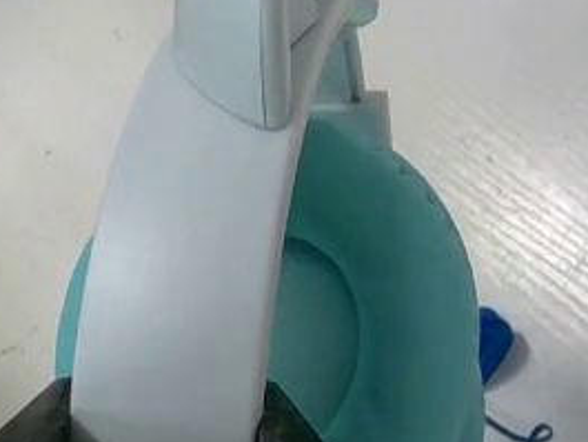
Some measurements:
Of the two, point (222, 12) and point (502, 203), which one is farther back?
Point (502, 203) is farther.
Estimate the camera's range to point (285, 403). (in centimetres)
I'd say 12.8 cm.
Which is at less depth: point (411, 258) or point (52, 129)?
Point (411, 258) is closer to the camera.
Find the distance between point (67, 25) and the camera. (in centimetres)
About 55.8 cm from the camera.
Say the depth of point (511, 358). (in centimetres)
Point (511, 358) sits about 33.5 cm away.
Q: distance between point (222, 12) and point (511, 358), in centimetres?
About 24.2 cm apart.
